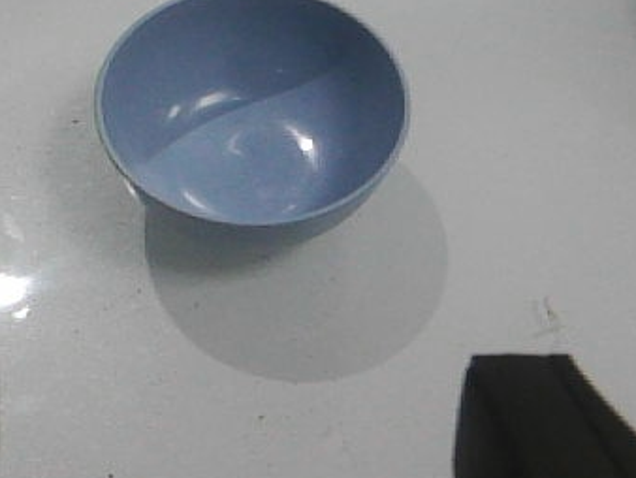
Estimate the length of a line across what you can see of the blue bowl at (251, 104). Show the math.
Actual size ≈ 13.3 cm
Edge pixels: (98, 86), (404, 132)
Size in the image = sqrt((404 - 98)^2 + (132 - 86)^2) = 309 px
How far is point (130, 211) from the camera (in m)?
0.429
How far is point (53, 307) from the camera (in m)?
0.400
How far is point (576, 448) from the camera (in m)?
0.090
